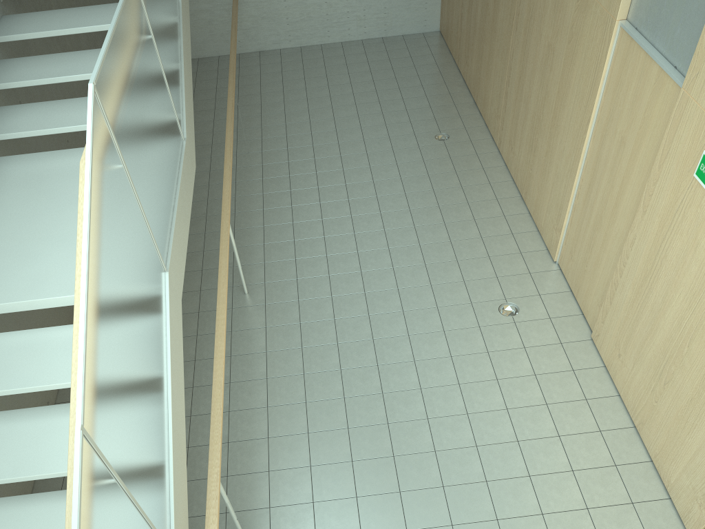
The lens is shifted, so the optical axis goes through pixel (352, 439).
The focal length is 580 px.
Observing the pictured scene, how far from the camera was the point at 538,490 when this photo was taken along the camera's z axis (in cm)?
426

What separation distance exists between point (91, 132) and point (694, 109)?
3.27 m

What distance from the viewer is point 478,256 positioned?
19.3ft

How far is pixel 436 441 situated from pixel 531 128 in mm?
3608

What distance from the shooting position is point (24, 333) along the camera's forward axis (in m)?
3.48

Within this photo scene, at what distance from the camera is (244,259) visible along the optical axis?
6.09 m

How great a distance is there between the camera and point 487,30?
273 inches

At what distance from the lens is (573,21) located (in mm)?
4744

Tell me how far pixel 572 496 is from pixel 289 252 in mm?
3769

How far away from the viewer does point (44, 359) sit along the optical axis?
3.33 metres

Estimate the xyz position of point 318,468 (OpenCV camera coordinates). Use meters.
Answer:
(-0.26, 0.22, 4.49)

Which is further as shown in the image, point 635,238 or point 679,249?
point 635,238

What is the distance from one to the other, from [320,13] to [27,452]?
28.8 feet

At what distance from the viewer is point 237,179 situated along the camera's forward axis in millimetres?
7015

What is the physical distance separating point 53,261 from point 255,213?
3.36 m

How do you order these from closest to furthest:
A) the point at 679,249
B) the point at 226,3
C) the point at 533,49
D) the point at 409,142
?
1. the point at 679,249
2. the point at 533,49
3. the point at 409,142
4. the point at 226,3

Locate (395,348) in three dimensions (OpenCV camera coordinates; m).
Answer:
(0.38, -0.81, 5.19)

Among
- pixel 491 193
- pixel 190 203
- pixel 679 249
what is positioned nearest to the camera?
pixel 679 249

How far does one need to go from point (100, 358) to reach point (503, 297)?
4.12 meters

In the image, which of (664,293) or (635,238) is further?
(635,238)

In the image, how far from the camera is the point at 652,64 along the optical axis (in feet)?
12.5

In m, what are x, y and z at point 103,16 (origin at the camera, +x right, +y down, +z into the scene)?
(-2.05, -3.48, 4.81)

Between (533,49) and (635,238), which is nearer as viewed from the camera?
(635,238)
